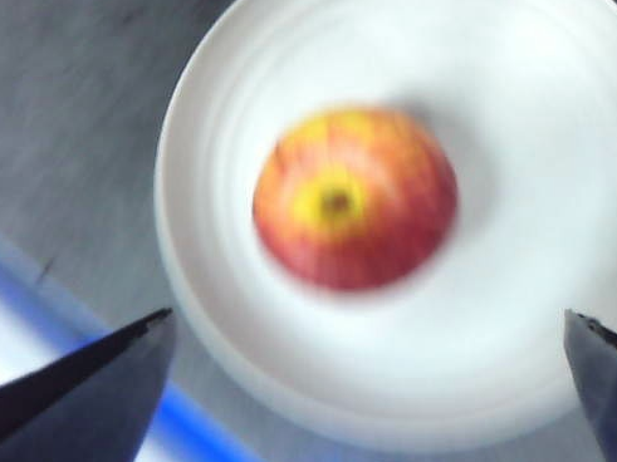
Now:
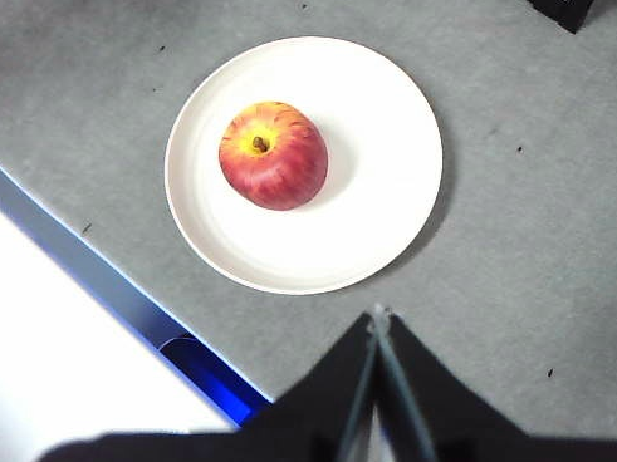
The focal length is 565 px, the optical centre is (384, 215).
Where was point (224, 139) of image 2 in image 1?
[264, 188]
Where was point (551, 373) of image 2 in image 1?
out of view
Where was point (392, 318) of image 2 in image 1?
on the gripper
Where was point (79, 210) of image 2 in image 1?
[30, 238]
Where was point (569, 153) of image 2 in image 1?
out of view
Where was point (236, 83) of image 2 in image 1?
[276, 20]
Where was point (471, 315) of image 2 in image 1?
out of view
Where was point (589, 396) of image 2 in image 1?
out of view
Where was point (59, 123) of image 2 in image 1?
out of view
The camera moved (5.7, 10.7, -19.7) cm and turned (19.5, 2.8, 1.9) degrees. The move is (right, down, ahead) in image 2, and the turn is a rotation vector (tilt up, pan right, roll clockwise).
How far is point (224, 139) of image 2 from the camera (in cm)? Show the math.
In image 1: (264, 188)
Lens distortion: small
Corrected for the turn = (264, 188) rotated by (-19.5, -2.8, -1.9) degrees = (231, 391)
Parallax in y = 391 - 139 = 252 px
Pixels from centre = 391 - 215 = 176 px
Depth = (focal length * move down - pixels from centre * move ahead) / parallax = (565 * 10.7 - 176 * (-19.7)) / 252 = (6045.5 - (-3467.2)) / 252 = 9512.7 / 252 = 37.7 cm
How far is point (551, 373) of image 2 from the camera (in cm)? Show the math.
In image 1: out of view, so can't triangulate
Depth by eye ≈ 38.6 cm
